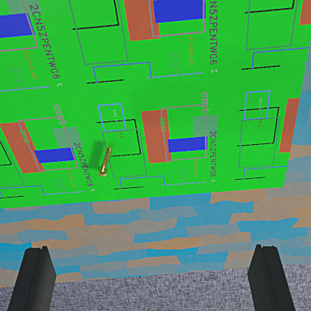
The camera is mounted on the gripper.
* **distance from fingertips to the book @ column 129, row 94 (metres):** 0.086
